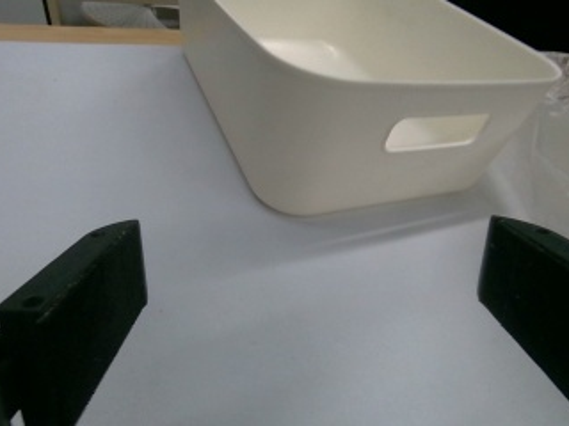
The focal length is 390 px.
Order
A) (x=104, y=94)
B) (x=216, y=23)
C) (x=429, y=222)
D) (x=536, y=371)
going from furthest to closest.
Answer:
(x=104, y=94), (x=429, y=222), (x=216, y=23), (x=536, y=371)

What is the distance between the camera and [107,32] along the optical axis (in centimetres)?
42.0

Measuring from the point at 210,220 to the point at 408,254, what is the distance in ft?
0.40

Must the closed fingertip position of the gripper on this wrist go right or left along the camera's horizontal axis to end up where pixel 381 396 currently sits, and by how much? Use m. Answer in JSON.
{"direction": "right", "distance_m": 0.037}

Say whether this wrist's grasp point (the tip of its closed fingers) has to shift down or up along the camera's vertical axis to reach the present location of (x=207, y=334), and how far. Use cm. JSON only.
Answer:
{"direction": "down", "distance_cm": 4.9}

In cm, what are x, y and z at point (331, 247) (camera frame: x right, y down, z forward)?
(2.8, 2.0, 22.9)

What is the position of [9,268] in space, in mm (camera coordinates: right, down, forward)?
(-132, 27, 180)

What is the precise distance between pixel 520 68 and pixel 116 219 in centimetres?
27.9

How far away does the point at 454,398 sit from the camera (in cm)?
17.7

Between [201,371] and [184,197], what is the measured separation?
108 millimetres

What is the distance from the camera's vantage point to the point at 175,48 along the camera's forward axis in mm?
375

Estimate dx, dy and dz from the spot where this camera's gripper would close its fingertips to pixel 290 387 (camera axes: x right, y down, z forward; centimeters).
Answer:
(-0.3, 6.8, 5.3)

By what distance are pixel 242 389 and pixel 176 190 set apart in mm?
127

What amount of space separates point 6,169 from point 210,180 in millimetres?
121

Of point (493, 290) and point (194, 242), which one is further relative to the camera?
point (194, 242)

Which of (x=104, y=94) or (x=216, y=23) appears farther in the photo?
(x=104, y=94)

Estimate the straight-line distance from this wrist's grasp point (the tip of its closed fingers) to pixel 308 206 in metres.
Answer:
0.12

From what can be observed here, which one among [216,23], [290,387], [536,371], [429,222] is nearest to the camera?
[290,387]

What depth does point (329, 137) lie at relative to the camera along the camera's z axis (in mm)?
191

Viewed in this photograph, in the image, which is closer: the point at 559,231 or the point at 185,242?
the point at 185,242

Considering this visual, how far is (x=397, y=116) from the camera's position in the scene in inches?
7.63

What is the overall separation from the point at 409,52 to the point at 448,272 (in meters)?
0.22

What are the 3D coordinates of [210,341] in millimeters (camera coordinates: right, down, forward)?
(-34, 59, 174)

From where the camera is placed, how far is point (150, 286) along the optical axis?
0.19m

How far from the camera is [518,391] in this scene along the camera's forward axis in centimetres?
18.5

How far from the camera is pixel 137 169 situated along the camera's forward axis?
0.804 feet

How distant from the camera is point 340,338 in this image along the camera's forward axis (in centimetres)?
18.8
